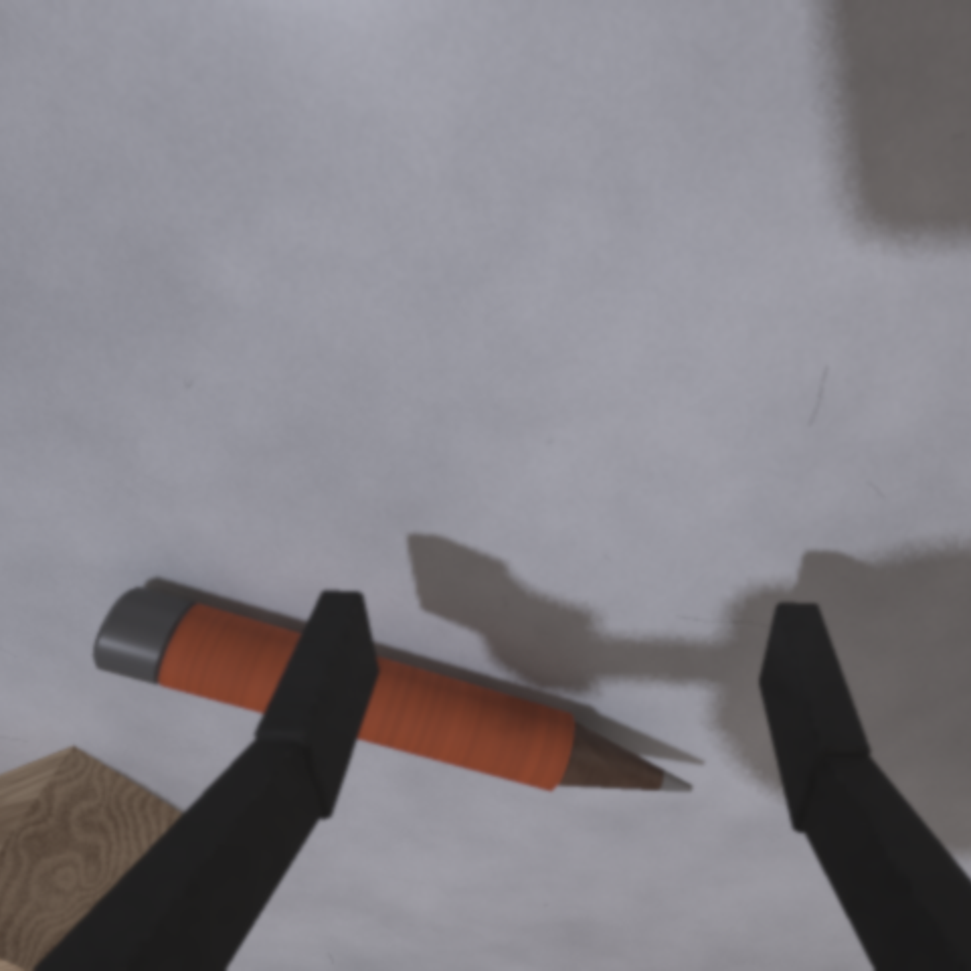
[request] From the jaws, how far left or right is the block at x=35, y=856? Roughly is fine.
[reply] left 5 inches
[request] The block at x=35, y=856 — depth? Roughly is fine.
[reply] around 6 inches
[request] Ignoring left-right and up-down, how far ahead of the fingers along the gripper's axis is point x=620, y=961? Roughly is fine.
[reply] around 1 inch
